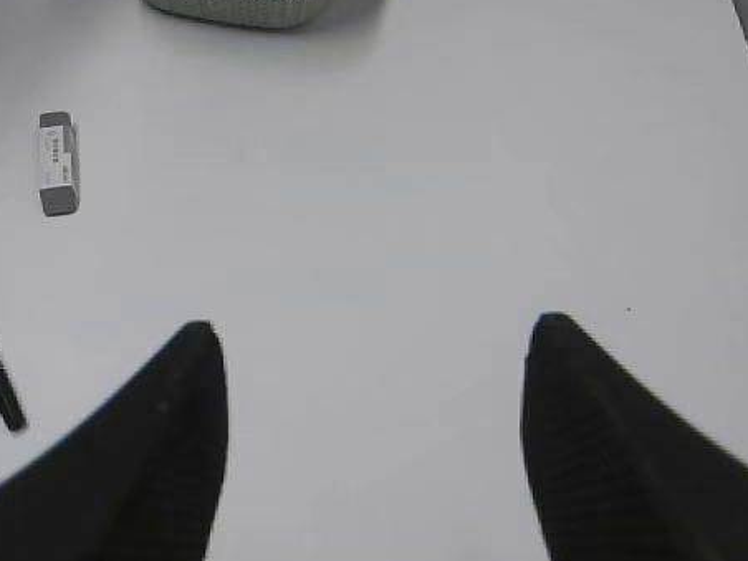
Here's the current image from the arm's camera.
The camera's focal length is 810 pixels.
If I draw an arrow from the gripper to the grey-and-white eraser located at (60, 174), does it point left or right? left
Is it true that the grey-and-white eraser is anywhere but the left half of the image? no
